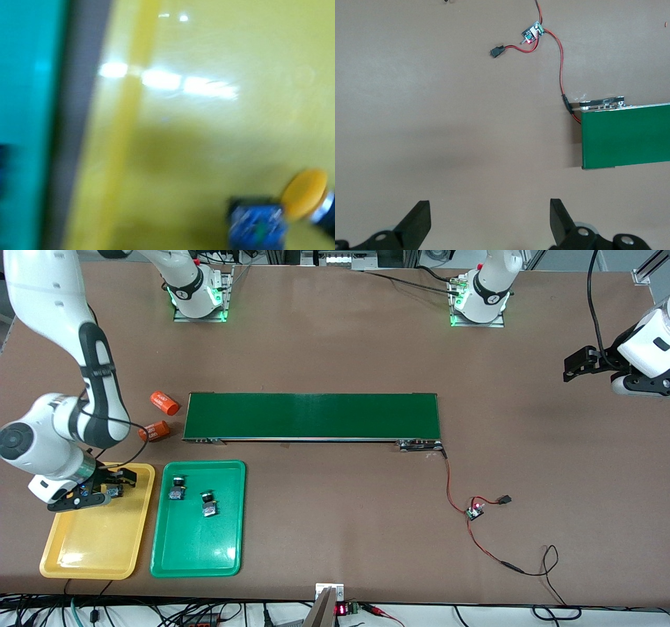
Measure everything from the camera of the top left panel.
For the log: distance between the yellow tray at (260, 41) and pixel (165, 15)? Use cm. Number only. 6.8
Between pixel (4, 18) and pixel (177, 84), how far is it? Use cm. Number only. 12.3
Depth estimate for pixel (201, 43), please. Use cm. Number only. 23.6
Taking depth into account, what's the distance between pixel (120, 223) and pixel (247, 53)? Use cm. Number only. 15.0
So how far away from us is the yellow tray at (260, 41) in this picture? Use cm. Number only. 23.6
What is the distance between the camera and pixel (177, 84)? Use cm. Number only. 23.8
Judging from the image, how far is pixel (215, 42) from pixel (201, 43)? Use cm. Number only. 1.0
